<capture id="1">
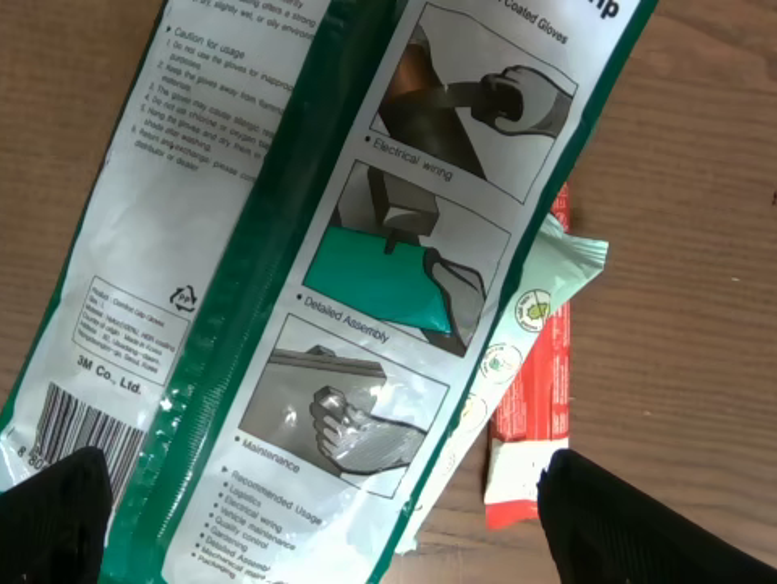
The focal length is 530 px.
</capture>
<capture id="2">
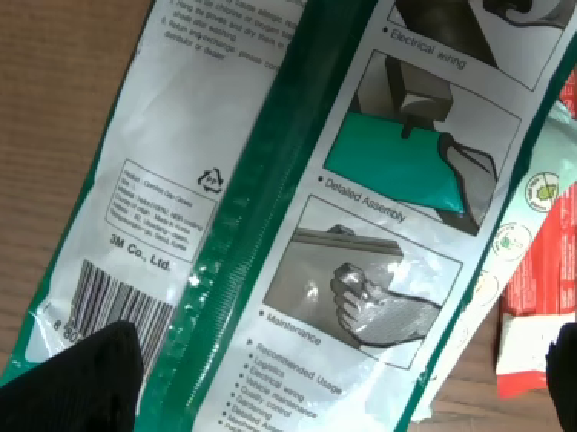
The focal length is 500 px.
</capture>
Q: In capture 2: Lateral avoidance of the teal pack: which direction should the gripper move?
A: Left.
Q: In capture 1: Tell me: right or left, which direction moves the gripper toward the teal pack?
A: Left.
